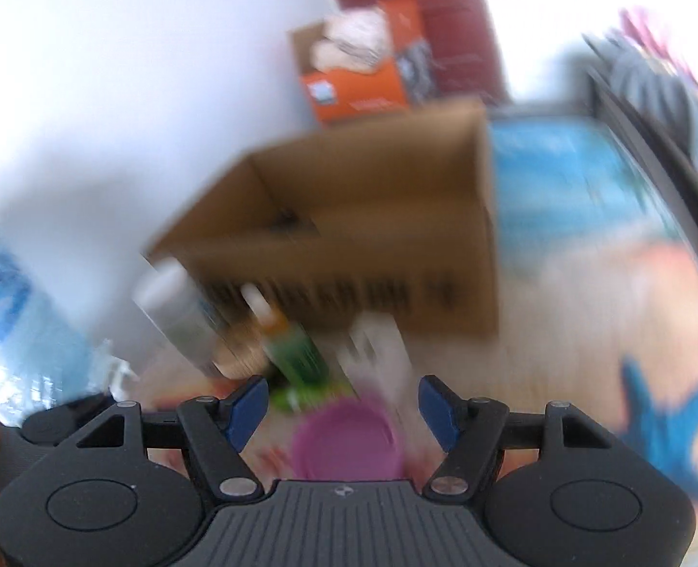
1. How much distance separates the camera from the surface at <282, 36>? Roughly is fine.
about 1.24 m
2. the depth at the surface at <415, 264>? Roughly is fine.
about 0.20 m
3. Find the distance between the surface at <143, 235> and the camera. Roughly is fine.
about 0.84 m
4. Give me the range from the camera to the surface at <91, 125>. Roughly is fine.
about 0.66 m
